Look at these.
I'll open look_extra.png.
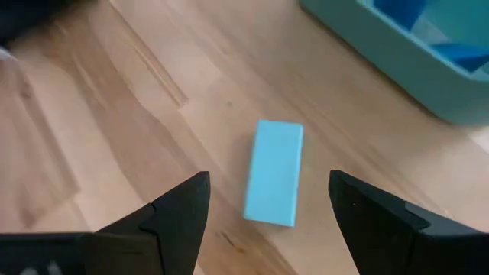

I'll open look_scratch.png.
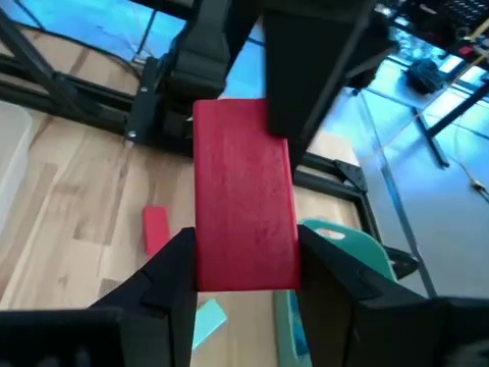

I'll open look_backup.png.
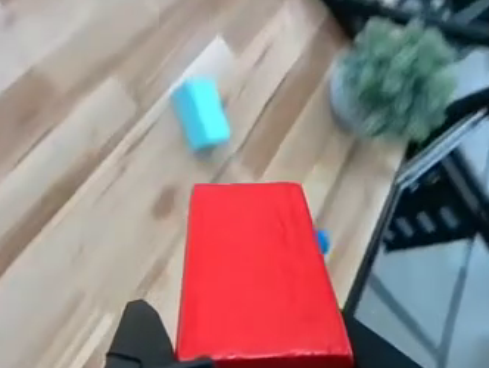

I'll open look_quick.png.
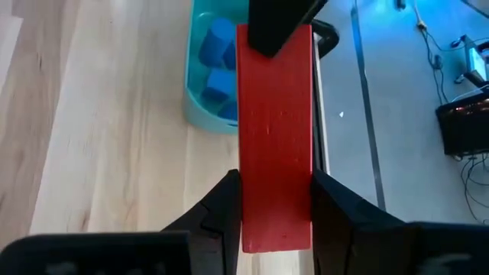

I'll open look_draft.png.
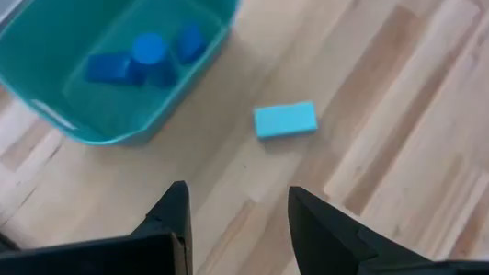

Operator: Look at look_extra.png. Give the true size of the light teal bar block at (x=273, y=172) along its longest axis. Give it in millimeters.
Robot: It's 61 mm long.
